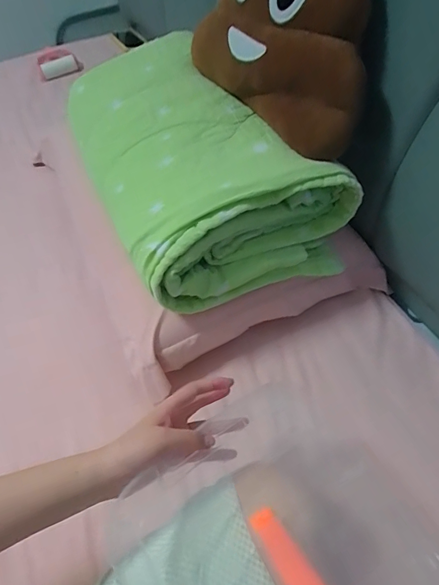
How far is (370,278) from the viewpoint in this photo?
67.2 cm

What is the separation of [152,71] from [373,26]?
387mm

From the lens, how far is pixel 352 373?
562 millimetres

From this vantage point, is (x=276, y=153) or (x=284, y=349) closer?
(x=276, y=153)

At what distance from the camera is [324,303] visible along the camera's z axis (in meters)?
0.63

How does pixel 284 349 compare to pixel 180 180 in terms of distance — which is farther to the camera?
pixel 284 349

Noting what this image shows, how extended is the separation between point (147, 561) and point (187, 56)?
2.419ft

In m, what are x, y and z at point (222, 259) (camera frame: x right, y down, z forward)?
(0.004, -0.044, 0.535)

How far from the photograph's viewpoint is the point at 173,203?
0.49 meters

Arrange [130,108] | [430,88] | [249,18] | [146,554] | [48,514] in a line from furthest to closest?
[130,108], [249,18], [430,88], [146,554], [48,514]

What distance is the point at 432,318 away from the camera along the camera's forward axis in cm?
61.8

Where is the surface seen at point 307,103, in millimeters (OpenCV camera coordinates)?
(111, -239, 498)

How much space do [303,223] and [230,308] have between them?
0.16m

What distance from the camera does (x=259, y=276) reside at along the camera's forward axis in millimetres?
545

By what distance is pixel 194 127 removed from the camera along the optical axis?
573 millimetres

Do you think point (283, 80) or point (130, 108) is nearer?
point (283, 80)

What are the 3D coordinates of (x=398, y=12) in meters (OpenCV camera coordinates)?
(0.210, -0.330, 0.465)

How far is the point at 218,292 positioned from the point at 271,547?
29.8 centimetres

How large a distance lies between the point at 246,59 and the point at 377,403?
0.50 metres

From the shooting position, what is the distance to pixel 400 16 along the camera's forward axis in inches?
18.33

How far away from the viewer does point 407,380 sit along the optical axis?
1.843ft

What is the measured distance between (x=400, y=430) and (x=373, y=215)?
1.023 ft

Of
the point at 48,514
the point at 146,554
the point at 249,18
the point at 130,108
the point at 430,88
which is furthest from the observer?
the point at 130,108
